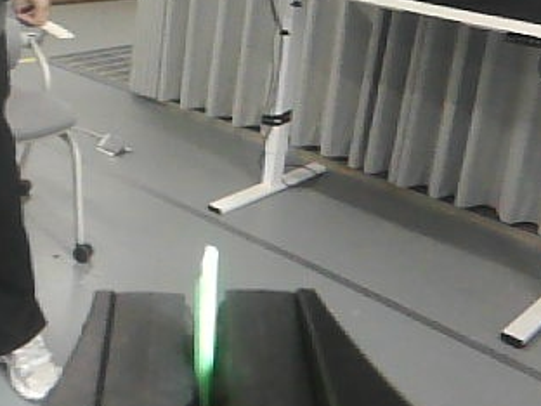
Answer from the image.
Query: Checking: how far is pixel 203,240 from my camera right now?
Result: 262.3 centimeters.
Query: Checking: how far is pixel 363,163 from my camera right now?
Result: 325.2 centimeters.
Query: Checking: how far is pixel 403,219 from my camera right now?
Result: 296.2 centimeters.
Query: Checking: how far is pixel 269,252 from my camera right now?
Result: 260.2 centimeters.
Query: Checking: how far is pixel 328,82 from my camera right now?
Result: 329.3 centimeters.
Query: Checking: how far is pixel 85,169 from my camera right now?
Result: 303.5 centimeters.
